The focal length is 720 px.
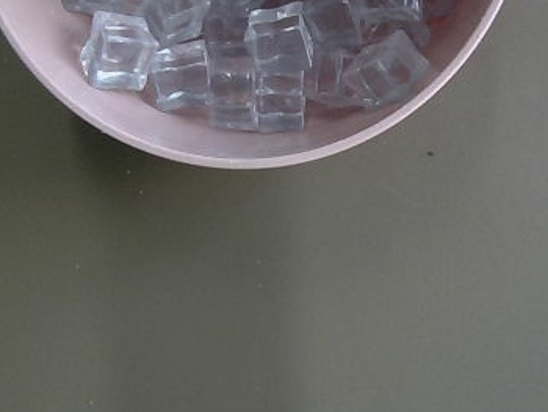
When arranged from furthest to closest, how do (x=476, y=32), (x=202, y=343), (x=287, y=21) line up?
(x=202, y=343)
(x=287, y=21)
(x=476, y=32)

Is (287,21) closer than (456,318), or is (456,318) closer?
(287,21)

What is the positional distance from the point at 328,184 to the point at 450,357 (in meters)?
0.102

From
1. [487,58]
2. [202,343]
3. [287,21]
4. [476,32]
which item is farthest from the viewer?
[202,343]

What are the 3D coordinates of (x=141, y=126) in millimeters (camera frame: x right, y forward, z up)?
(-50, 279, 30)

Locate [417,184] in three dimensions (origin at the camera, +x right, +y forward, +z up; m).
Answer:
(0.068, 0.341, 0.010)

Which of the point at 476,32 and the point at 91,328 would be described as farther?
the point at 91,328

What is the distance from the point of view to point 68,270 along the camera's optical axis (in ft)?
1.204

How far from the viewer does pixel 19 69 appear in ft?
1.199

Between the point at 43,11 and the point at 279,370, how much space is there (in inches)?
7.58

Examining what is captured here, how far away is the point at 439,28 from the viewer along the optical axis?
0.923ft

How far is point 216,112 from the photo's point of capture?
0.304 m

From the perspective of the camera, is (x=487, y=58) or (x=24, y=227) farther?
(x=24, y=227)

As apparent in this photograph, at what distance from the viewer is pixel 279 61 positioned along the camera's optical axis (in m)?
0.292

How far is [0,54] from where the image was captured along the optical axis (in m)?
0.366

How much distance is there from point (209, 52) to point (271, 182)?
0.077 meters

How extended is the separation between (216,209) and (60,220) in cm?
7.8

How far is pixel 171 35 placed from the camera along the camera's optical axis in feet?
0.963

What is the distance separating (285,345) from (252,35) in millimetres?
151

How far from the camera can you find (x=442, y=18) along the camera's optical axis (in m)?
0.284

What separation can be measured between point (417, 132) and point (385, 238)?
0.053 meters

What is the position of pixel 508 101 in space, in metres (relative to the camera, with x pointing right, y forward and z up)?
(0.110, 0.333, 0.049)

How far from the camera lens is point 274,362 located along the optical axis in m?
0.355
